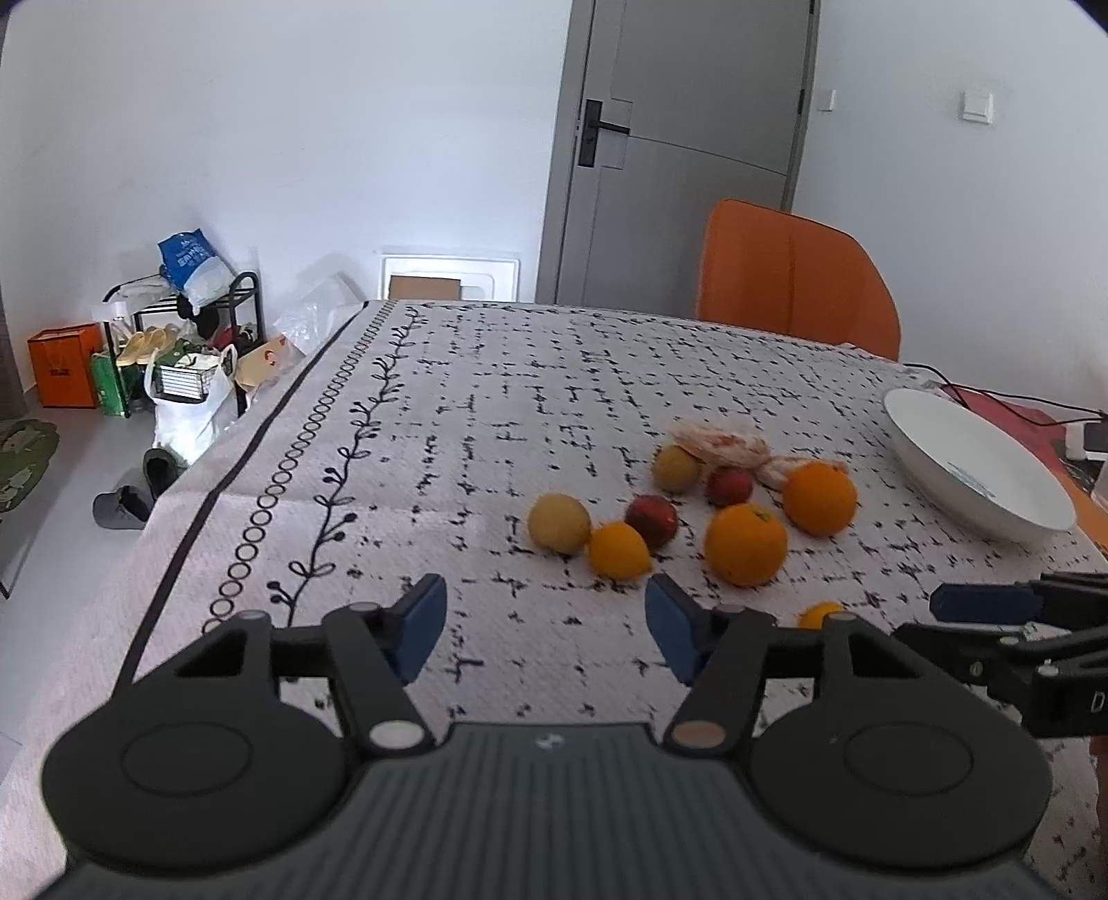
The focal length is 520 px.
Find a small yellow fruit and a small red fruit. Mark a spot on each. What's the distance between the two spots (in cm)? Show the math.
Small yellow fruit: pixel (559, 526), depth: about 20.8 cm
Small red fruit: pixel (651, 514), depth: about 21.6 cm
Difference across the image: about 3.9 cm
Depth difference = 21.6 - 20.8 = 0.8 cm
Total distance = sqrt(difference across the image^2 + depth difference^2) = sqrt(3.9^2 + 0.8^2) = 4.0 cm
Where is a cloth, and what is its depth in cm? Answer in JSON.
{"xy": [406, 454], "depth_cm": 25.7}
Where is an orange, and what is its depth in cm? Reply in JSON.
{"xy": [744, 542], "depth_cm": 19.8}
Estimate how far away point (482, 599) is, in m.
0.187
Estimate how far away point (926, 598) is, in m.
0.207
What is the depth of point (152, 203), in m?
1.256
